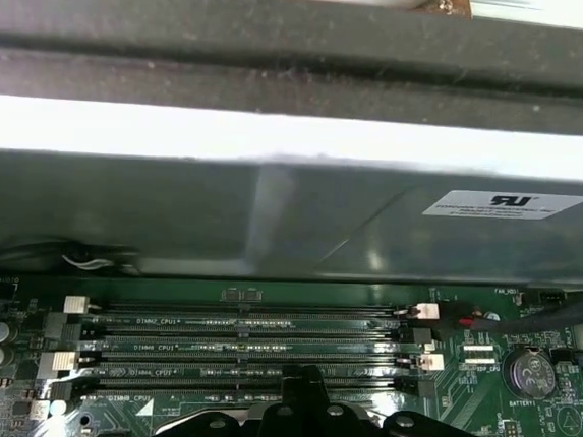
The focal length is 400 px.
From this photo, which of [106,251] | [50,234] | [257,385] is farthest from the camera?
[257,385]

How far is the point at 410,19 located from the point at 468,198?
0.167 feet

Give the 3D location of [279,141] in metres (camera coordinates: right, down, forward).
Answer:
(-0.001, -0.007, 0.038)

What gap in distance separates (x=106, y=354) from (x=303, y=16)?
16.2 cm

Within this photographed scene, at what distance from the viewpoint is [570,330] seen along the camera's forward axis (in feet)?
0.651

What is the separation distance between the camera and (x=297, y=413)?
0.105 metres

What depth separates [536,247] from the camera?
12.1cm

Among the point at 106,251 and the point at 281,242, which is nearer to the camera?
the point at 281,242

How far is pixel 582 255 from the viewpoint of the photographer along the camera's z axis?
131 mm

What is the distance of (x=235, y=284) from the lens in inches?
7.05

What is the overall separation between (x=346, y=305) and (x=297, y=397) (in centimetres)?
7.2

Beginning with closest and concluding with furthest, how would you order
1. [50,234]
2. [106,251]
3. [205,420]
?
[205,420], [50,234], [106,251]

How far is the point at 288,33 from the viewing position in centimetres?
3.9

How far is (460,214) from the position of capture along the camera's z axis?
3.68 inches

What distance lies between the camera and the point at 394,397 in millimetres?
175

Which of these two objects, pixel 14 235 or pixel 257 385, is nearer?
pixel 14 235

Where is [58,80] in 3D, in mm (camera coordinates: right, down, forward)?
(-22, -13, 37)

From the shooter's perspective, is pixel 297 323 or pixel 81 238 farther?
pixel 297 323

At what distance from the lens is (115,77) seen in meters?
0.037

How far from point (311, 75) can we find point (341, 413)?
9.2 centimetres

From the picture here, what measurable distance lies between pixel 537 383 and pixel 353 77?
195mm

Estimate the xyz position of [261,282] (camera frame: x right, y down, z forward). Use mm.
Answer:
(-13, 28, 180)
